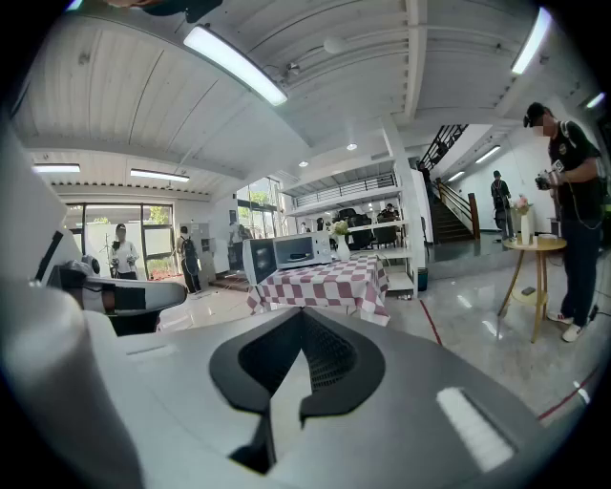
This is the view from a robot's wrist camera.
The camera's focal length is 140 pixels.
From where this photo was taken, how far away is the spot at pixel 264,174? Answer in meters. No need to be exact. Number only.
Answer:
3.2
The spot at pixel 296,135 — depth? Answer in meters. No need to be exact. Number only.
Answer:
2.1
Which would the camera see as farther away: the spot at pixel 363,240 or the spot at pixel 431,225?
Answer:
spot at pixel 431,225
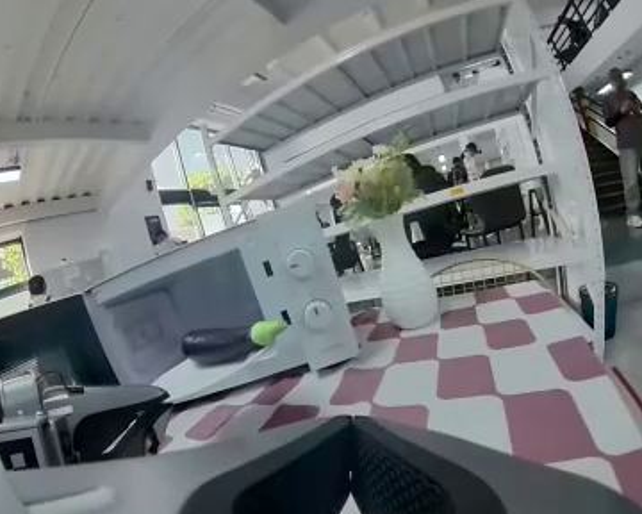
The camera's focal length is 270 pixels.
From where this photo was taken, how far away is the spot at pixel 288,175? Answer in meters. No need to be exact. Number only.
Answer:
1.6
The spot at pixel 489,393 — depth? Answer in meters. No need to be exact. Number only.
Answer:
0.2
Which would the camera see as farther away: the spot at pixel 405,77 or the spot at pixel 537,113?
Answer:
spot at pixel 405,77
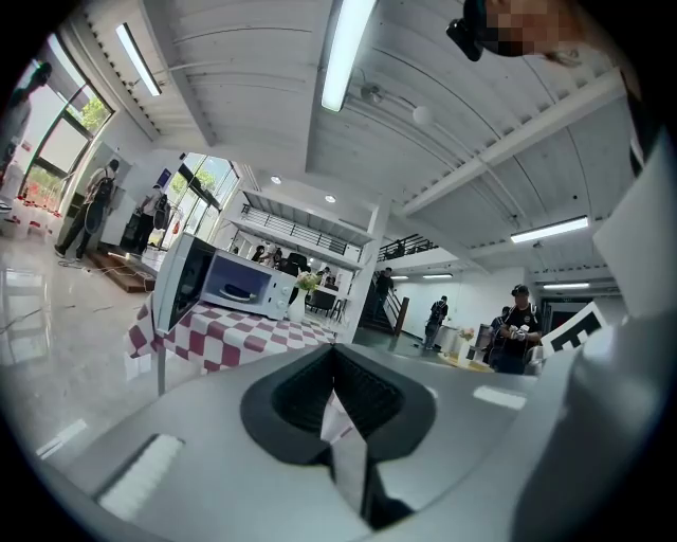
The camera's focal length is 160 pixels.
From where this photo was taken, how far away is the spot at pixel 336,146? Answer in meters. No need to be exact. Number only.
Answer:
1.9
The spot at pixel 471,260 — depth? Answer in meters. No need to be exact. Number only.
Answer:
3.1
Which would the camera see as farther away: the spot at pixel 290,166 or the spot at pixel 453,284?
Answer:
spot at pixel 453,284
